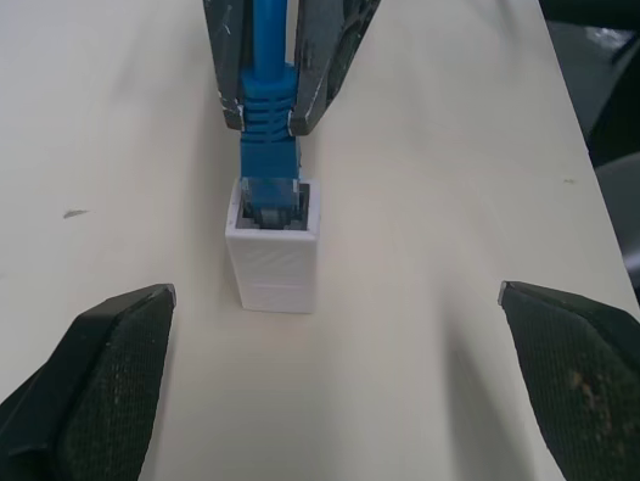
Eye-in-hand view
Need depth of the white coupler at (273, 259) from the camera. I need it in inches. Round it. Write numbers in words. four inches
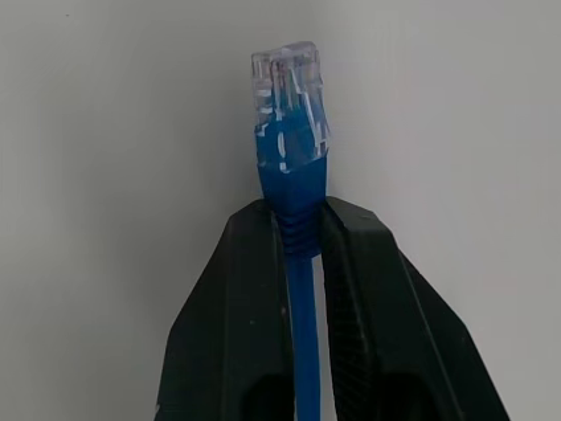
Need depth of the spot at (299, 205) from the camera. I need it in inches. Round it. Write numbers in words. three inches
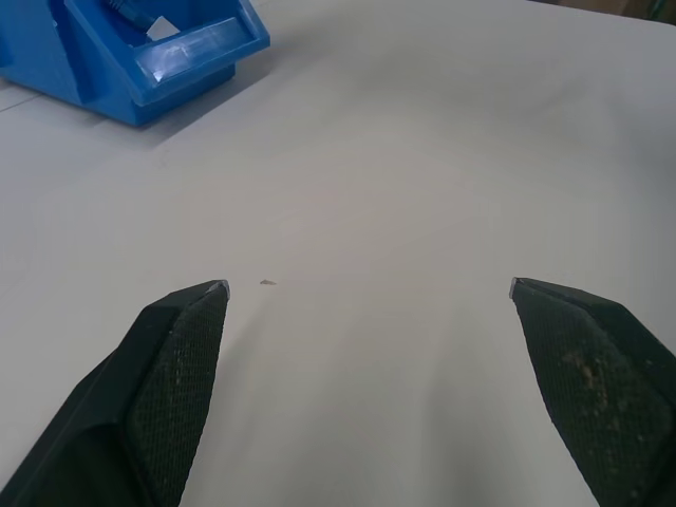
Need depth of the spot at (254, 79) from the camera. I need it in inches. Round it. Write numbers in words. twelve inches
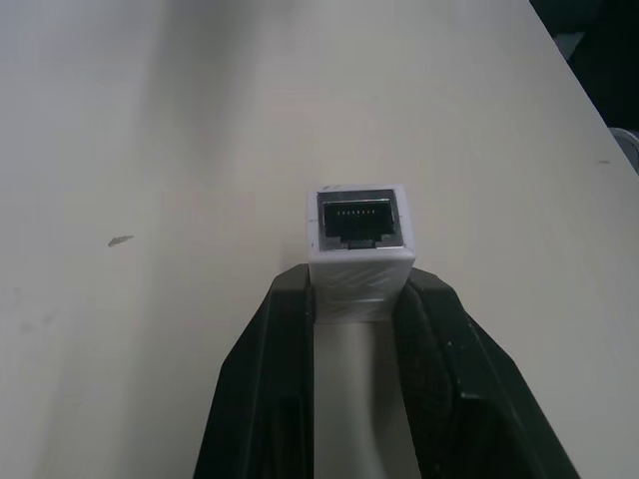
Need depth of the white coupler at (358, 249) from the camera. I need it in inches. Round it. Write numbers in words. three inches
